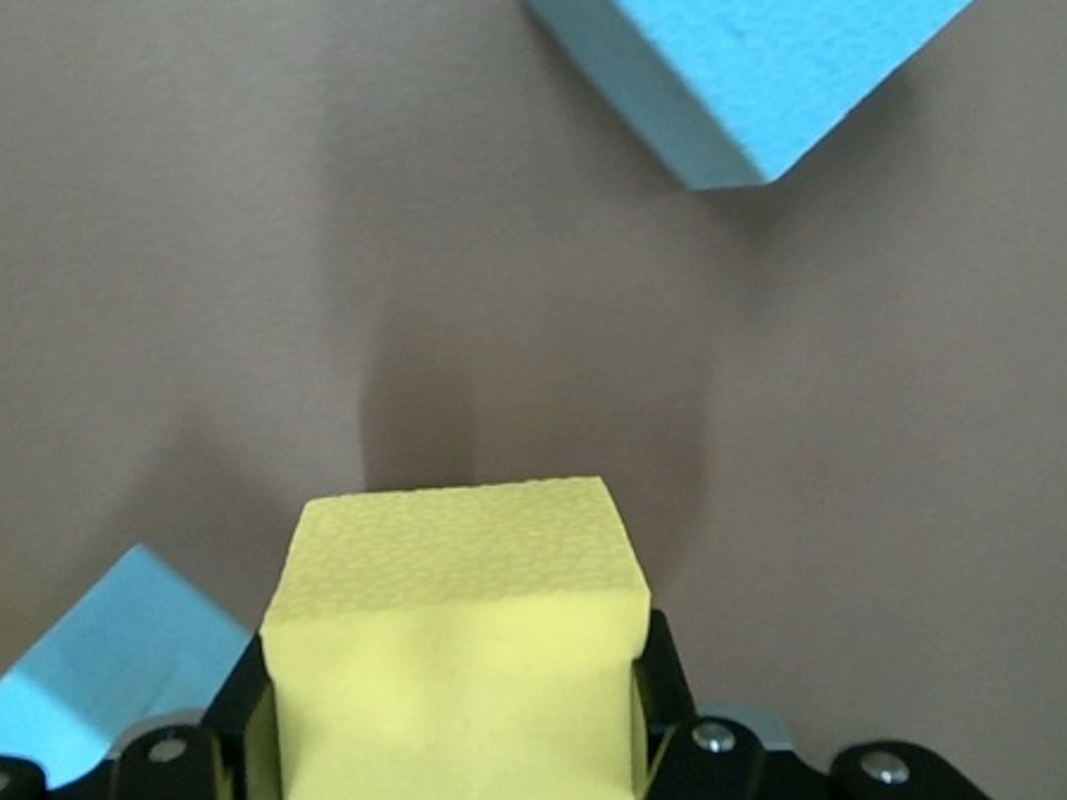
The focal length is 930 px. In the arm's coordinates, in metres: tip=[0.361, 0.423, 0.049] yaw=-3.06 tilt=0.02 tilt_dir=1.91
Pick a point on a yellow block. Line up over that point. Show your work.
Yellow block: pixel (458, 629)
Going straight down, the gripper lands at: (464, 653)
Error right in the picture ≈ 0.001 m
Error up in the picture ≈ 0.021 m
Picture right, in the arm's axes = (cos(yaw), sin(yaw)) = (cos(-3.06), sin(-3.06)) = (-0.997, -0.082)
Picture up, in the arm's axes = (-sin(yaw), cos(yaw)) = (0.082, -0.997)
Move = error right × picture right + error up × picture up = 0.001 × (-0.997, -0.082) + 0.021 × (0.082, -0.997) = (0.001, -0.021) m
Goal = tip + move = (0.361, 0.423) + (0.001, -0.021) = (0.362, 0.402) m
Distance to move = √(0.001² + (-0.021)²) = 0.021 m
Lined up to begin with (within 0.02 m)? 0.021 ≥ 0.02, so no
